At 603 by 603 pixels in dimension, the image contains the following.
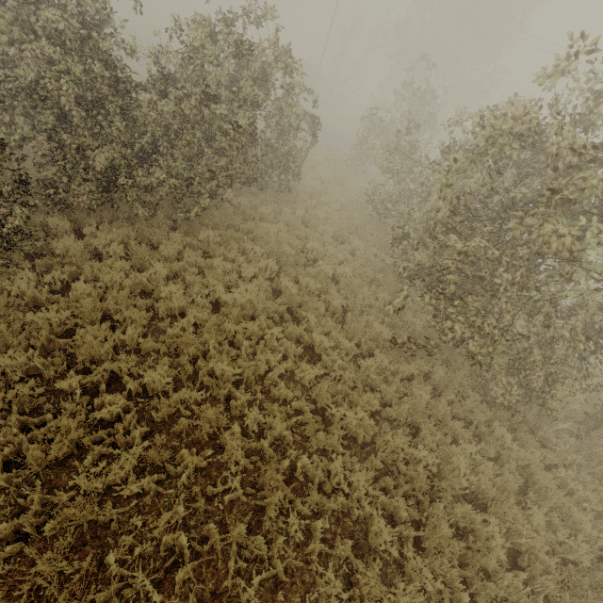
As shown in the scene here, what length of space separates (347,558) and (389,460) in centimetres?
170

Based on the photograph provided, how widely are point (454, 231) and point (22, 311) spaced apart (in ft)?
28.2

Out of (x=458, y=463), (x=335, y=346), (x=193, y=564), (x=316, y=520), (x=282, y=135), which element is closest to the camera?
(x=193, y=564)

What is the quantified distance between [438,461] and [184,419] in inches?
179

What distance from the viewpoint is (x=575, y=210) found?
471 cm

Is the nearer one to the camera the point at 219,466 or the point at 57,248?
the point at 219,466

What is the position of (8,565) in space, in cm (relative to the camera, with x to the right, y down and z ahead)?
(-307, 278, 317)

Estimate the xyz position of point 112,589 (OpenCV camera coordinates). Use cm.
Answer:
(-206, 314, 329)

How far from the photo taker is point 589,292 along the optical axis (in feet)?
19.1

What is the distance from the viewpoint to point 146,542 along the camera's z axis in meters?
3.91

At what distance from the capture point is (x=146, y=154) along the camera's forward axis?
8.38 metres

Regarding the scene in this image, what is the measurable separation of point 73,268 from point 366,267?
8.01 m

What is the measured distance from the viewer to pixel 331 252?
10.3 m

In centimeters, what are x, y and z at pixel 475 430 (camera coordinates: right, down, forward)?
(392, 290, 680)

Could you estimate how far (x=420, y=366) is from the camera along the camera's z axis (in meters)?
7.38

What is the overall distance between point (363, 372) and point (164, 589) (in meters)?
4.85

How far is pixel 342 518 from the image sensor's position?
4.78m

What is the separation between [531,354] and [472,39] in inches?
1276

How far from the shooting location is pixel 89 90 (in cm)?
613

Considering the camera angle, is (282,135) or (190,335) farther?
(282,135)

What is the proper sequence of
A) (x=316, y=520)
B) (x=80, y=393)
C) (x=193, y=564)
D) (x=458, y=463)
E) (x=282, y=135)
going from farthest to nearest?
(x=282, y=135) → (x=458, y=463) → (x=80, y=393) → (x=316, y=520) → (x=193, y=564)

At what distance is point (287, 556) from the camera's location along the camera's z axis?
13.8 ft

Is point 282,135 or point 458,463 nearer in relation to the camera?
point 458,463
